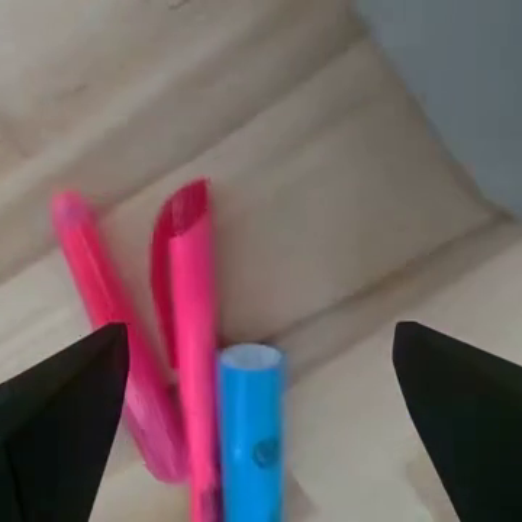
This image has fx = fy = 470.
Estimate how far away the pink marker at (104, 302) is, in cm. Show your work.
Physical size ≈ 9.3 cm
Endpoints: (59, 194), (178, 481)
Size in pixels = √((178 − 59)² + (481 − 194)²) = 311 px
Distance from the camera = focal length × physical size ÷ size in pixels = 470 × 9.3 ÷ 311 = 14.1 cm
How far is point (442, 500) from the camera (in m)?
0.151
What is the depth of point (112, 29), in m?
0.122
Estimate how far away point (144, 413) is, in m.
0.140
